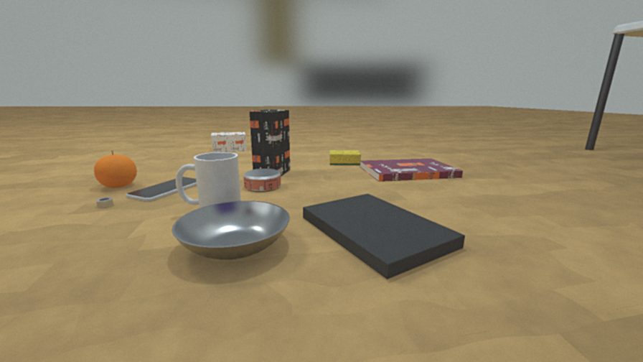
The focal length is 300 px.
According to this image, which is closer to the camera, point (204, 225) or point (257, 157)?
point (204, 225)

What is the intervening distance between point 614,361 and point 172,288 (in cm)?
42.3

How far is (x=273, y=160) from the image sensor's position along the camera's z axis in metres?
0.75

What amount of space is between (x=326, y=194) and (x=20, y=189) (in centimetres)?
69.0

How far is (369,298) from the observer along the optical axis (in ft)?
1.06

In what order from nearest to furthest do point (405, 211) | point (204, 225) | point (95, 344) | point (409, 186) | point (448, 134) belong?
point (95, 344)
point (204, 225)
point (405, 211)
point (409, 186)
point (448, 134)

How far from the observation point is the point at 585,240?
1.492 feet

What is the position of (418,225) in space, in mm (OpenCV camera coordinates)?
(146, 68, 451)

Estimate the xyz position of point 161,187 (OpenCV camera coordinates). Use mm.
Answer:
(-356, 15, 664)

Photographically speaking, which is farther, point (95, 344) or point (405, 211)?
point (405, 211)

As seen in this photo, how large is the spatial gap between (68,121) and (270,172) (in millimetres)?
2312

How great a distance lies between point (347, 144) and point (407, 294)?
102.4 cm

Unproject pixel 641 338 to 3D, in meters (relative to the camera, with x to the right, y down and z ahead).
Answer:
(0.292, 0.144, 0.273)

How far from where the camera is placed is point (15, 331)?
27.5 centimetres

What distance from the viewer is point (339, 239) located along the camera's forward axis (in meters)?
0.43

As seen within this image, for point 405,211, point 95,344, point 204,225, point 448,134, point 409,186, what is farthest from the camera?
point 448,134

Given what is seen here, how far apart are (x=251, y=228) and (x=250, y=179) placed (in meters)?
0.20

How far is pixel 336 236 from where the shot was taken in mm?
441

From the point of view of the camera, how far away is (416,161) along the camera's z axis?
34.82 inches

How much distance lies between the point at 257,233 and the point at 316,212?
102mm

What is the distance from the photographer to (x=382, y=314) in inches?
11.82

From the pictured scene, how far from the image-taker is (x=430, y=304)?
12.41 inches
